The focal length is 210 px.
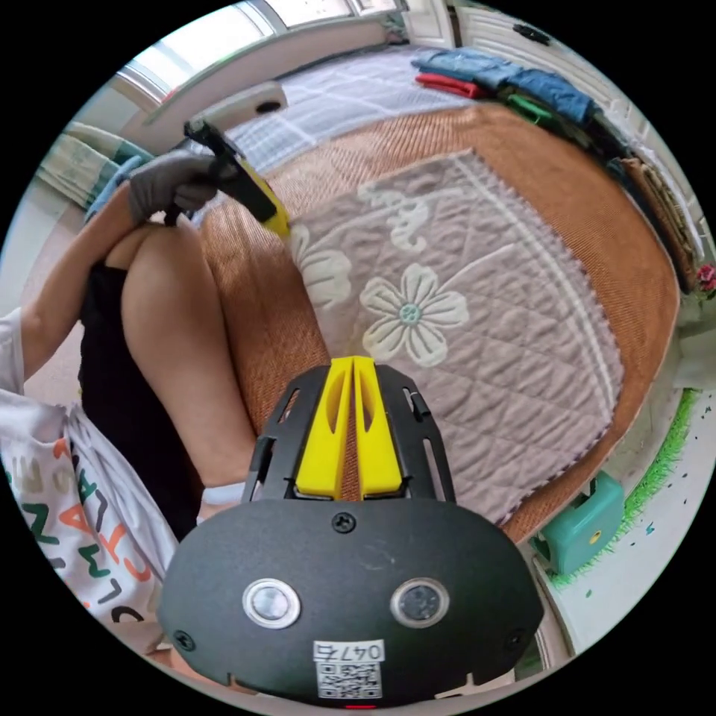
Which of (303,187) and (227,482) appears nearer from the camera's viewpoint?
(227,482)

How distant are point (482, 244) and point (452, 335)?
0.397 ft

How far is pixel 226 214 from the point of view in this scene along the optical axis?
0.957 ft

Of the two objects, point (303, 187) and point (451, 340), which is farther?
point (303, 187)

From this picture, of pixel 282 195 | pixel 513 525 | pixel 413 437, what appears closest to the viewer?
pixel 413 437

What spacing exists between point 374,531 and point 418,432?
0.041m

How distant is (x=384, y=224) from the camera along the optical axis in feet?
0.742

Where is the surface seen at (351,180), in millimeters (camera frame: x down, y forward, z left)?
(-281, 249, 14)

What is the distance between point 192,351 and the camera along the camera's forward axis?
19.9cm

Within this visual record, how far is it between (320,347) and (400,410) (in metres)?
0.161

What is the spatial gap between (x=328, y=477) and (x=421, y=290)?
194 millimetres

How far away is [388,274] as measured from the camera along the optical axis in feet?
0.700

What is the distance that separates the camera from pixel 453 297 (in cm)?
19.4

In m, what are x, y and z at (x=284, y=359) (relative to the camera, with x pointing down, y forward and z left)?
(-0.005, 0.234, 0.089)

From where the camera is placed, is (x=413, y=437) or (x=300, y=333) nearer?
(x=413, y=437)

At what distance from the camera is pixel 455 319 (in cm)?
19.1

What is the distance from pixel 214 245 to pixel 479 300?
1.373 feet

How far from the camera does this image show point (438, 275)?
200mm

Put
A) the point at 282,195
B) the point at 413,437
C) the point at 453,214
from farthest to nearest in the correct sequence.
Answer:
the point at 282,195
the point at 453,214
the point at 413,437

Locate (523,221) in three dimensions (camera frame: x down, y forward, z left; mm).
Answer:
(-184, 185, -212)

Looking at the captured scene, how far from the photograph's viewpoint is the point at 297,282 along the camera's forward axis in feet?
0.799

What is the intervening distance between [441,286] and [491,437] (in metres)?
0.159

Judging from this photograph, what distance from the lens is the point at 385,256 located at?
0.218m
